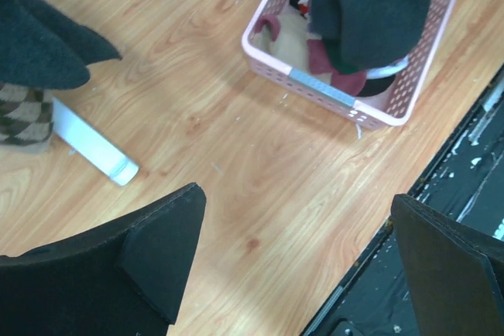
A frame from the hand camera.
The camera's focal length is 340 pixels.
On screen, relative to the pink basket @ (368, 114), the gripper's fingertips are lower.
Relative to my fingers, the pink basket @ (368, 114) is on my right.
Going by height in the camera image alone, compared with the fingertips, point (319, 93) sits higher.
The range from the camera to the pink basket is 37.5 cm.
